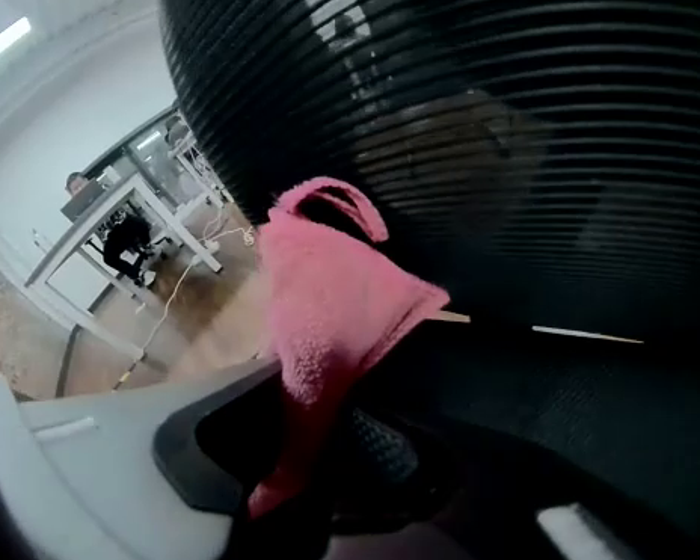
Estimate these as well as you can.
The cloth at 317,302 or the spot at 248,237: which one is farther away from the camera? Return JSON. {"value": "spot at 248,237"}
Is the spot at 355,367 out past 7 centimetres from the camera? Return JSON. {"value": true}
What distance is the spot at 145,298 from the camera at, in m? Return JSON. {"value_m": 1.435}
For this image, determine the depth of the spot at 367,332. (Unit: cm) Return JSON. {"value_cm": 10.0}
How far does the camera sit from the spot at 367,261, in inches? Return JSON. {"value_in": 4.0}
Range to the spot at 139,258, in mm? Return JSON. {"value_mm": 1624}
